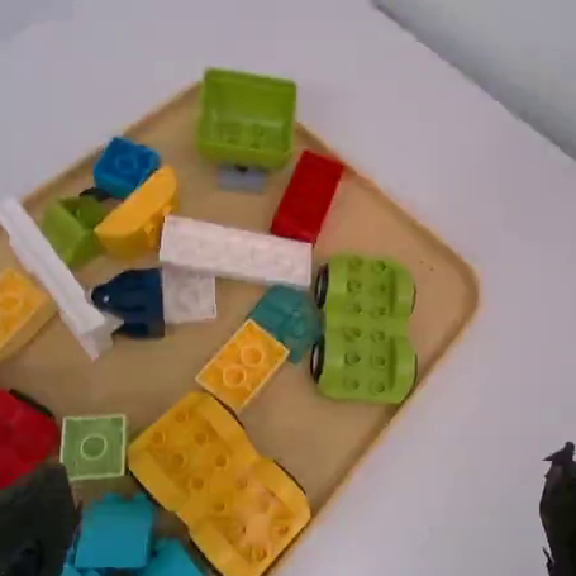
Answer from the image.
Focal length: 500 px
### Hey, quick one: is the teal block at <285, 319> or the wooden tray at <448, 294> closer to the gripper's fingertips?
the teal block

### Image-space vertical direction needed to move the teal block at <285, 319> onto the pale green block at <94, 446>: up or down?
down

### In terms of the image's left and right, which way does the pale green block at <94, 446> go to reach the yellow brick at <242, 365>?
right

